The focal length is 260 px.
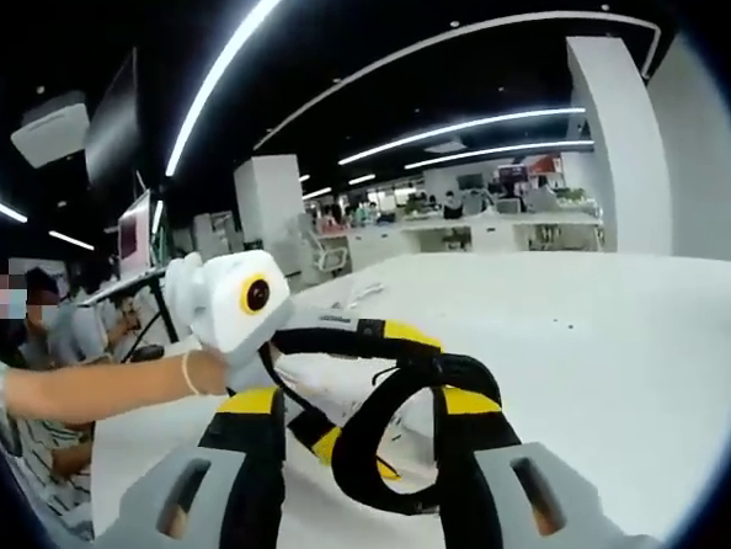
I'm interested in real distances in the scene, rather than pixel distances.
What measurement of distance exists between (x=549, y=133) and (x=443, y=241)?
3.372 meters

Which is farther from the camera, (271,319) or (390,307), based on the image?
(390,307)

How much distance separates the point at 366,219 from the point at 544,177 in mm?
3426

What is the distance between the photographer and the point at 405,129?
4289mm

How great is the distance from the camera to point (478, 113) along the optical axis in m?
3.539

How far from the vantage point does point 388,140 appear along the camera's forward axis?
14.741 feet

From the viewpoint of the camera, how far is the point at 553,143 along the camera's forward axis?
3.396 meters

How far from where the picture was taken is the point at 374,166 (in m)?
5.124

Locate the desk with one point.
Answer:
[608,341]

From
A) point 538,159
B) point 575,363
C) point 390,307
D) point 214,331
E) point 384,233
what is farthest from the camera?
point 538,159

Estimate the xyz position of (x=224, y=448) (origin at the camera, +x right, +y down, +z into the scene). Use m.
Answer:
(-0.044, 0.054, 0.059)

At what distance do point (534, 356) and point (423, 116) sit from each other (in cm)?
472.1

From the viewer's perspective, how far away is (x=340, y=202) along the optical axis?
5075 millimetres

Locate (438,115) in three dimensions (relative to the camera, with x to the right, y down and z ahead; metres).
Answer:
(1.298, -2.804, 3.831)

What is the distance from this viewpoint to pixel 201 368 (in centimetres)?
18.4

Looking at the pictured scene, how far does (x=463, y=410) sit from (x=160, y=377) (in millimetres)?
249

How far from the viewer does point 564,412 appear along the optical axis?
0.535 feet

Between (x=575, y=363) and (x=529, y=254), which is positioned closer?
(x=575, y=363)
